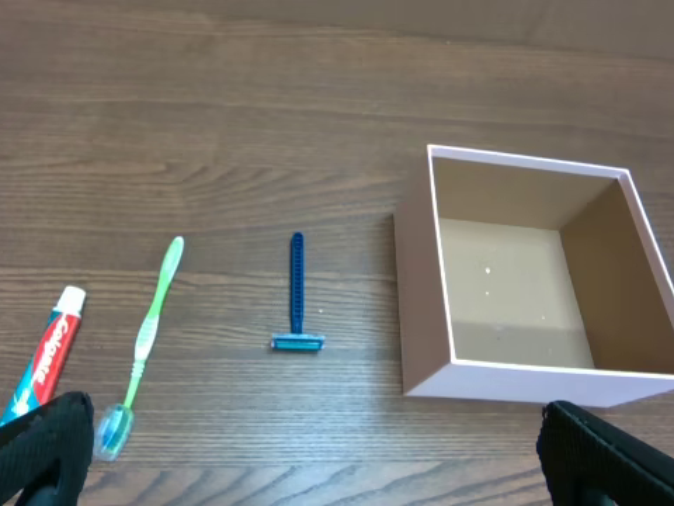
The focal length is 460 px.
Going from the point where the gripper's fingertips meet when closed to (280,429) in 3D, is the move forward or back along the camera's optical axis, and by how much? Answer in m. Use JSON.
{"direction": "forward", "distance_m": 0.257}

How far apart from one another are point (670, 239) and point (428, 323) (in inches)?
14.16

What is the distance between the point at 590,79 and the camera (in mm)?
641

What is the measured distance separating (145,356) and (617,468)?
1.147 feet

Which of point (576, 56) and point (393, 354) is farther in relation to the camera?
point (576, 56)

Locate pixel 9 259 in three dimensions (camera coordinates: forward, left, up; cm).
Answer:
(37.8, 28.2, -0.5)

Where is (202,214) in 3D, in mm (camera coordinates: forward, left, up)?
(432, 129, 37)

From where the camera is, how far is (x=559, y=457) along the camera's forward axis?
90 millimetres

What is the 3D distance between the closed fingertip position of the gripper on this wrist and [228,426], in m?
0.28

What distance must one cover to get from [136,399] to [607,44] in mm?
751

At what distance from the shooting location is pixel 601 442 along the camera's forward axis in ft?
0.25

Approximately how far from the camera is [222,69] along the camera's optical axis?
0.53 meters

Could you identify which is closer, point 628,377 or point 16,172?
point 628,377

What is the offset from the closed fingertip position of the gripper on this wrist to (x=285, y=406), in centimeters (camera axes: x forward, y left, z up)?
(26.6, 3.6, -8.8)

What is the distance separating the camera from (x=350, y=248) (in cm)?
44.2

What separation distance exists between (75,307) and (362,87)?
1.306 ft

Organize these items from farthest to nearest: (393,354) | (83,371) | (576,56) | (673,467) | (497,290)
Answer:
(576,56)
(497,290)
(393,354)
(83,371)
(673,467)

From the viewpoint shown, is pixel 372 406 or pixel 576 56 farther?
pixel 576 56

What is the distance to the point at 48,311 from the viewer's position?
0.36 metres

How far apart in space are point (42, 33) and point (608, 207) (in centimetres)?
63.6

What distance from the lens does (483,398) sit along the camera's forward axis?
38.8 cm

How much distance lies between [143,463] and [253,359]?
0.11 meters

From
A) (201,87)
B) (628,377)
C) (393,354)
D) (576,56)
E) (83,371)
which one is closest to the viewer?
(628,377)

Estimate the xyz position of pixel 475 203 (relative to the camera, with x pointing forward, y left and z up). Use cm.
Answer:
(45.1, -13.5, 4.9)

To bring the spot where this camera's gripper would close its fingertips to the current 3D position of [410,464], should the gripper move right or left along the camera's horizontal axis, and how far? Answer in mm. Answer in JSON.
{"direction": "right", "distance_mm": 62}

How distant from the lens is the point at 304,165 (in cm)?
48.2

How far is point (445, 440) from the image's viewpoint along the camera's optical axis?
0.37 metres
